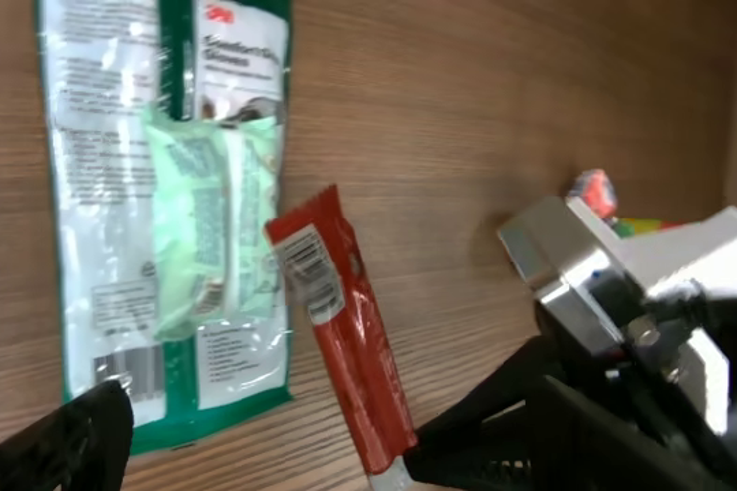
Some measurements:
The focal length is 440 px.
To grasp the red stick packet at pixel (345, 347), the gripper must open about 26 mm.
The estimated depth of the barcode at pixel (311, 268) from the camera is 152 mm.
